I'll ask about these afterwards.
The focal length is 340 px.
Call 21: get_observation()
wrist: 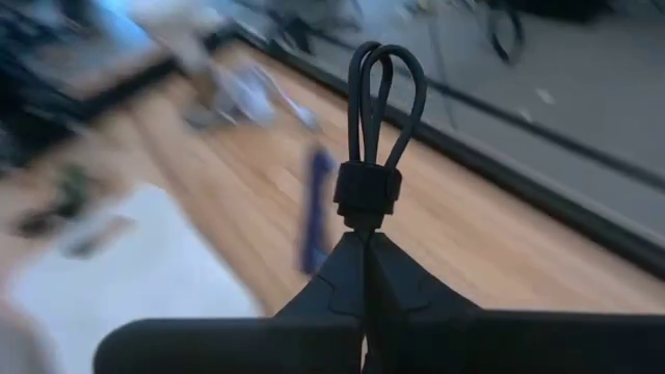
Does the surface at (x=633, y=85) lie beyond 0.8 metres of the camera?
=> Yep.
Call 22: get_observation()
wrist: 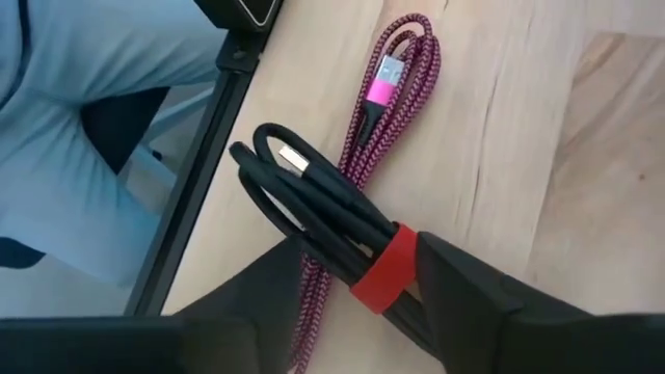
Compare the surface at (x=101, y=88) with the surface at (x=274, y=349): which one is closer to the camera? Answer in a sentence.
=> That's the surface at (x=274, y=349).
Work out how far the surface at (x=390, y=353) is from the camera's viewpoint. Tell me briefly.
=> Around 0.14 metres.
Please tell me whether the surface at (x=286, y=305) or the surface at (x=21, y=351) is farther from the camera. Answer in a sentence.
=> The more distant is the surface at (x=286, y=305).
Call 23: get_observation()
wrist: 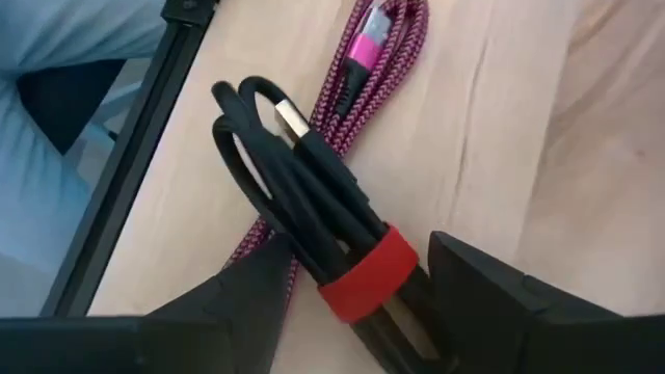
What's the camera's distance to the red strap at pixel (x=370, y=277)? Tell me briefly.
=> 0.09 metres or so.
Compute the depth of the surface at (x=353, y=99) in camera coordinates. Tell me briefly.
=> About 0.13 metres from the camera.
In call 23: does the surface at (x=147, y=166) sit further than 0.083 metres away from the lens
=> Yep.
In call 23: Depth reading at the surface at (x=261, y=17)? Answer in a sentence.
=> The camera is 0.15 metres from the surface at (x=261, y=17).
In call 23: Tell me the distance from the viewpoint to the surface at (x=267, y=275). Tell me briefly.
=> Depth: 0.08 metres.
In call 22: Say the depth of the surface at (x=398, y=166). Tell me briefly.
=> Somewhere near 0.15 metres.
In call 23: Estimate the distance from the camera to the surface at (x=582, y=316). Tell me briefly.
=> Somewhere near 0.06 metres.
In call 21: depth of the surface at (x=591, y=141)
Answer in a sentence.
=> It's roughly 1.39 metres from the lens.
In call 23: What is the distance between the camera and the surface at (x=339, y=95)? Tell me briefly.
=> Somewhere near 0.13 metres.
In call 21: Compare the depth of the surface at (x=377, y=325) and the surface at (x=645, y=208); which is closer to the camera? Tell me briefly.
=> The surface at (x=377, y=325), I think.
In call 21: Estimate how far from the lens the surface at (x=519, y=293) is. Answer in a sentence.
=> It's 0.28 metres away.
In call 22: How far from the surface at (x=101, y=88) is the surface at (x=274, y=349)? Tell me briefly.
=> Best guess: 0.65 metres.
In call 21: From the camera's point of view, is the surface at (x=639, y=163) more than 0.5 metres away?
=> Yep.
